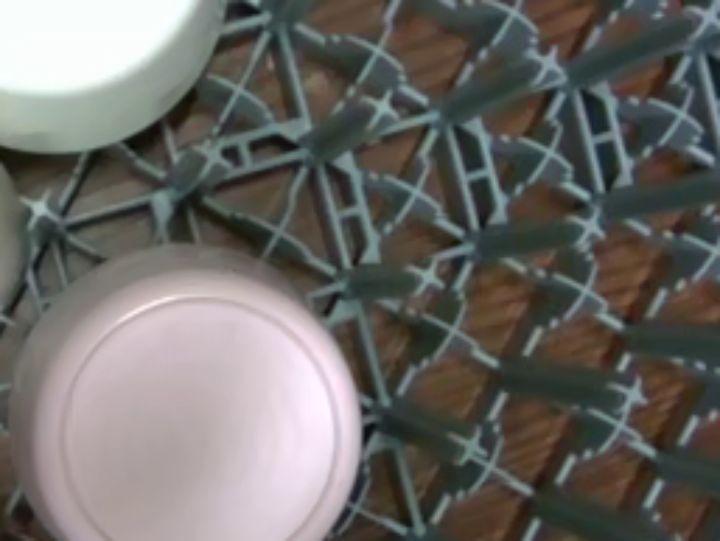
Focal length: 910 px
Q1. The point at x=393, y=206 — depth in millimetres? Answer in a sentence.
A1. From the look of it, the point at x=393, y=206 is 359 millimeters from the camera.

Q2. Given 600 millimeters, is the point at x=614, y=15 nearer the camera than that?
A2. yes

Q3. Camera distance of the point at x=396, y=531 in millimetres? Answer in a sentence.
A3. Relative to the camera, the point at x=396, y=531 sits at a depth of 363 millimeters.

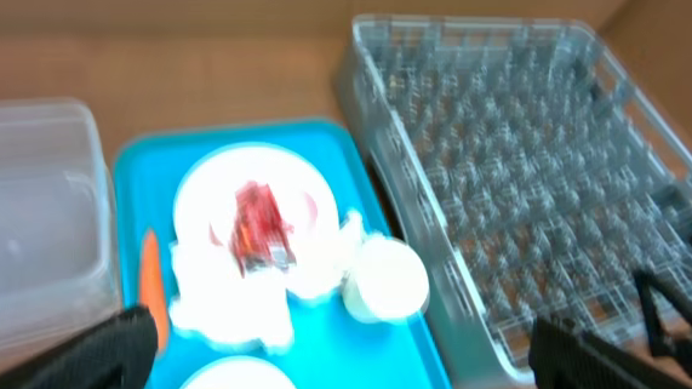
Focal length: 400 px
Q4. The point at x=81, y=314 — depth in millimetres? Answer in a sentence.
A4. From the look of it, the point at x=81, y=314 is 376 millimeters from the camera.

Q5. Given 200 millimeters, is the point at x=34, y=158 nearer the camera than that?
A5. no

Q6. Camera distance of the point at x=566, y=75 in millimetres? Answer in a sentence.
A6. Relative to the camera, the point at x=566, y=75 sits at a depth of 740 millimeters.

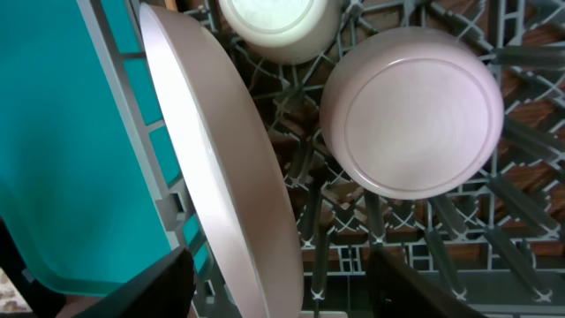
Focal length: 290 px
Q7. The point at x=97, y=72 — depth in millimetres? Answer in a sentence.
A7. From the look of it, the point at x=97, y=72 is 307 millimeters from the camera.

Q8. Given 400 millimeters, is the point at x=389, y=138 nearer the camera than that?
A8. yes

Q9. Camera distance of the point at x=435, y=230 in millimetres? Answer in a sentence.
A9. Relative to the camera, the point at x=435, y=230 sits at a depth of 273 millimeters.

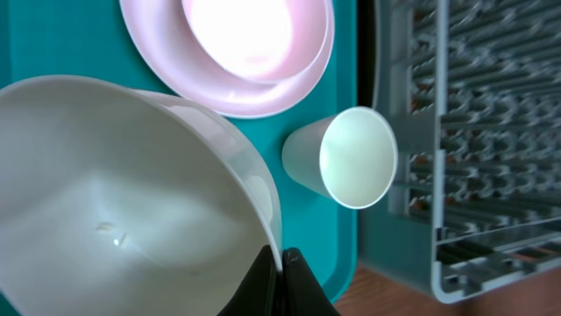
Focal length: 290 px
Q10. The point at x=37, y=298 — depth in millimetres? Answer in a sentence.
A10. From the look of it, the point at x=37, y=298 is 108 millimeters from the camera.

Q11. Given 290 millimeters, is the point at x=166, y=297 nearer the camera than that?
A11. yes

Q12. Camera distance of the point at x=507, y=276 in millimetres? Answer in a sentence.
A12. Relative to the camera, the point at x=507, y=276 sits at a depth of 283 millimeters.

